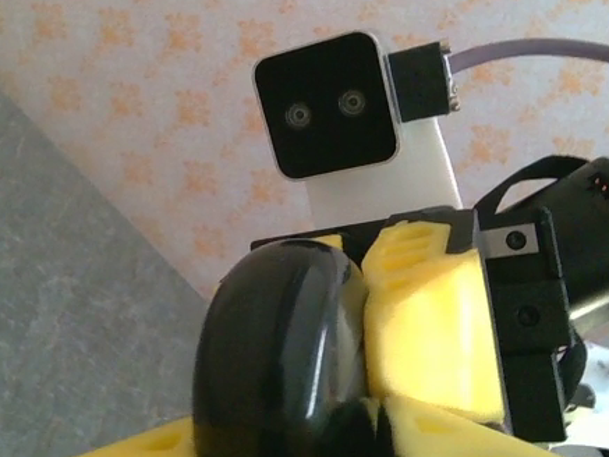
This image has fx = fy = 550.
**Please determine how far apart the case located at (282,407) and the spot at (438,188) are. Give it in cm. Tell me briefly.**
That's roughly 12.9 centimetres.

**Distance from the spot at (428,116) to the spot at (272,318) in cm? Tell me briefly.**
Approximately 11.8 centimetres.

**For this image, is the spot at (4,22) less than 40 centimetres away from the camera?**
Nope

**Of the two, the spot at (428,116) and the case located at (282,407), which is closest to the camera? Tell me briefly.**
The case located at (282,407), it seems.

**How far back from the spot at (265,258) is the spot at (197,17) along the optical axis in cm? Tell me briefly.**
The spot at (197,17) is 58.2 centimetres farther back.

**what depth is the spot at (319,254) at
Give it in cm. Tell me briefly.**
Roughly 8.9 centimetres from the viewpoint.

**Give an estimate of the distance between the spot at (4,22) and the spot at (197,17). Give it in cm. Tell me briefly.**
It comes to 27.6 centimetres.

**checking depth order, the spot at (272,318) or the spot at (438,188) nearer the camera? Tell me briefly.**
The spot at (272,318) is closer to the camera.

